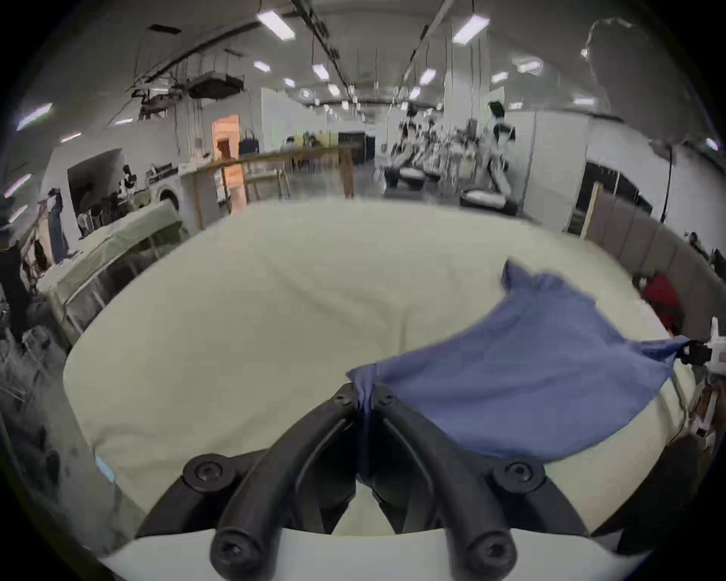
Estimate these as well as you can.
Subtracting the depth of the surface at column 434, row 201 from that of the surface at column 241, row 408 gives -232.4cm.
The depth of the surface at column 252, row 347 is 26.6cm.
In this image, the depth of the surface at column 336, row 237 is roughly 53.4cm.
